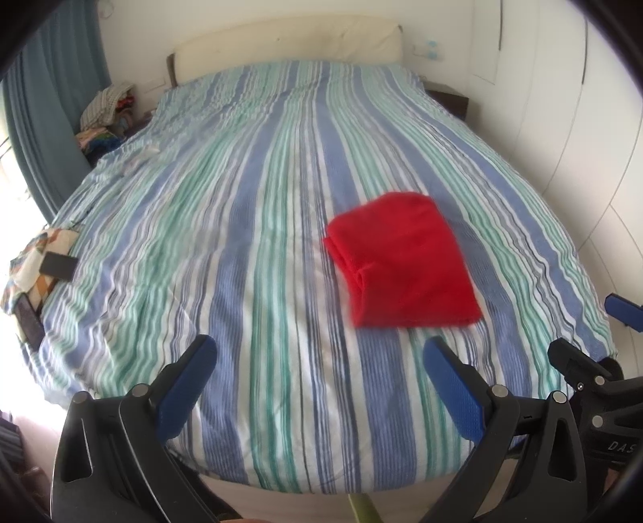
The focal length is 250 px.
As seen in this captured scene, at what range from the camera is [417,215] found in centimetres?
38.7

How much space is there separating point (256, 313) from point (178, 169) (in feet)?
1.817

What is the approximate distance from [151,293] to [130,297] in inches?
1.96

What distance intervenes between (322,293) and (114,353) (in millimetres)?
328

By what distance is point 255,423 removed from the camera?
22.2cm

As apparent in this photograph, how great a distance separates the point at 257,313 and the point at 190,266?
0.153m

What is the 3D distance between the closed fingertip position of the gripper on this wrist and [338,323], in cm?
16.9

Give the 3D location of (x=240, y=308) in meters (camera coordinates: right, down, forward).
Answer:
(-0.104, 0.057, 0.316)

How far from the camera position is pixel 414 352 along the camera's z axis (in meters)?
0.265

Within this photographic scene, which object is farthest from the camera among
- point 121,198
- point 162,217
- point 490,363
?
point 121,198

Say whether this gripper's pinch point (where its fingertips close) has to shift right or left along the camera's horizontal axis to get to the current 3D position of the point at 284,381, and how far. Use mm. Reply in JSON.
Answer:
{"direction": "left", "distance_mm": 38}

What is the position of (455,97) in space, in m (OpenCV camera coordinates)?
(0.897, -1.108, 1.170)

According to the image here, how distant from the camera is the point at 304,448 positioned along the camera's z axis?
0.675 ft

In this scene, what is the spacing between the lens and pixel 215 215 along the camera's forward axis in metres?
0.438

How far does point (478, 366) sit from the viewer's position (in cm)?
24.4

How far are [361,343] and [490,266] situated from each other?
254mm

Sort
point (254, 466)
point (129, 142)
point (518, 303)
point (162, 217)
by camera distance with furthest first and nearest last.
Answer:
1. point (129, 142)
2. point (162, 217)
3. point (518, 303)
4. point (254, 466)

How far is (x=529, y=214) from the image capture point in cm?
39.2

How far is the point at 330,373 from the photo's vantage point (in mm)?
256

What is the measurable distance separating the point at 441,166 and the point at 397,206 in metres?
0.234

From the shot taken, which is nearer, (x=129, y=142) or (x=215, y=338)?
(x=215, y=338)

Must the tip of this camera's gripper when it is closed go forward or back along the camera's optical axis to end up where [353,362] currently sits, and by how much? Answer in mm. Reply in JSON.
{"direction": "forward", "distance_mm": 132}

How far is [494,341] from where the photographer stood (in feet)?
0.856

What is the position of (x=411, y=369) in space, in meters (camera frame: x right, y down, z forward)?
(0.106, 0.118, 0.253)

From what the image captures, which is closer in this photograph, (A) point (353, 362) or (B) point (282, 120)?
(A) point (353, 362)

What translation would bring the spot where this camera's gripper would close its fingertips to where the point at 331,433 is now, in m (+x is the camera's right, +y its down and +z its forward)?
(0.013, 0.138, 0.085)
